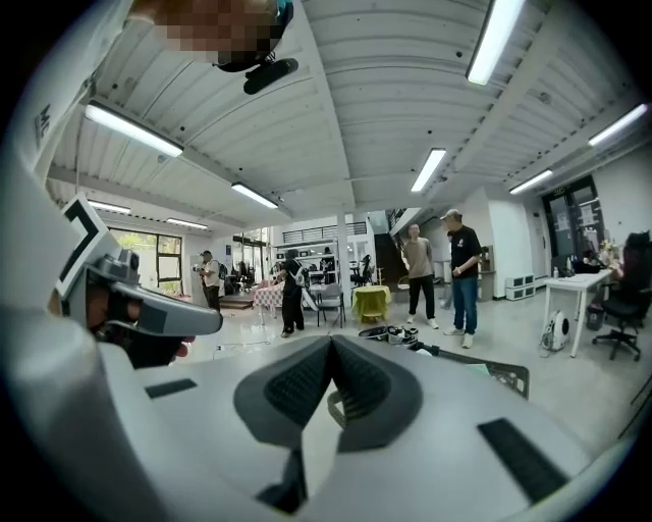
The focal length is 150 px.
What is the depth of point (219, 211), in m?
3.518
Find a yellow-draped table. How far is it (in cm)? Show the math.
Pixel: (373, 304)
Opposite edges: (352, 304), (389, 304)
Span in pixels = 389 − 352 = 37 px
Actual span ≈ 62.0 cm
Depth = focal length × actual span / span in pixels = 150 × 62.0 / 37 = 251.4 cm
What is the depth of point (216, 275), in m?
3.003
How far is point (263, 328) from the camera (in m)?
2.699
